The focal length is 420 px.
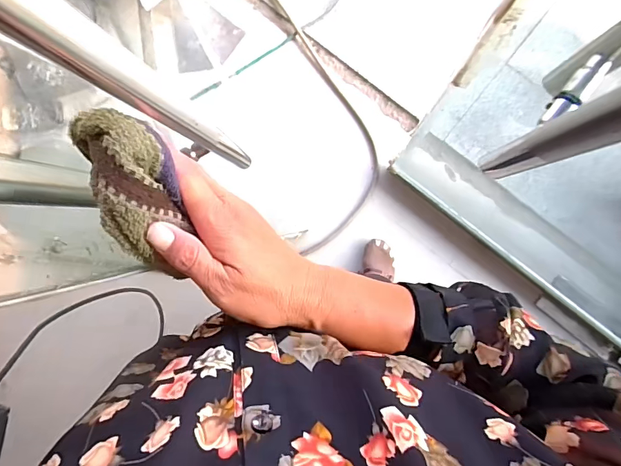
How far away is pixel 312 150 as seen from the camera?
1385mm

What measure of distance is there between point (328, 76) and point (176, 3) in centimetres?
58.9

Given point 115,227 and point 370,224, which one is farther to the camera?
point 370,224

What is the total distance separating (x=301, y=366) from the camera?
257 mm

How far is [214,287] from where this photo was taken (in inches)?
10.17

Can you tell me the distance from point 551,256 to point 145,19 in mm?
1549

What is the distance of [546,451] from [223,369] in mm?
178

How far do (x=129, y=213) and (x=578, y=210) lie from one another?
1466 millimetres

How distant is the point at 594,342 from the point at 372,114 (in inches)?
38.75

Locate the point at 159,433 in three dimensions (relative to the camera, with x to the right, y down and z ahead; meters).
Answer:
(-0.075, 0.100, 0.208)

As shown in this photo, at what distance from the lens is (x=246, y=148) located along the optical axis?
4.678 ft

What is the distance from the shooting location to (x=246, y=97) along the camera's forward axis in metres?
1.402

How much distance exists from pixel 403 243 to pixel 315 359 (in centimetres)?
117.1

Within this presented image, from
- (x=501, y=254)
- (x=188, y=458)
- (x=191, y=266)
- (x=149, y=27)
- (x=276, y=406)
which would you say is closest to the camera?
(x=188, y=458)

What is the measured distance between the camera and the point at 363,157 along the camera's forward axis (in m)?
1.335

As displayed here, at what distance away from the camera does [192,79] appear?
1.406 meters

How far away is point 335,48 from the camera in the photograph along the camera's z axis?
53.32 inches

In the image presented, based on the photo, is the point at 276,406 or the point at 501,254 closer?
the point at 276,406

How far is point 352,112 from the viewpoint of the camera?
1323 mm

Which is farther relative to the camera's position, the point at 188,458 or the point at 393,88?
the point at 393,88

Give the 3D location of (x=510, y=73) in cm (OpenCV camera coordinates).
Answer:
(61.9, -49.4, 128.6)

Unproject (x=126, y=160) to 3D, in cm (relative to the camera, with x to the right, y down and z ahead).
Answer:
(-10.4, -4.1, 23.5)

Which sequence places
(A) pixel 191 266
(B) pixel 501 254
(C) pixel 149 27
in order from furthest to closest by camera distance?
(C) pixel 149 27, (B) pixel 501 254, (A) pixel 191 266
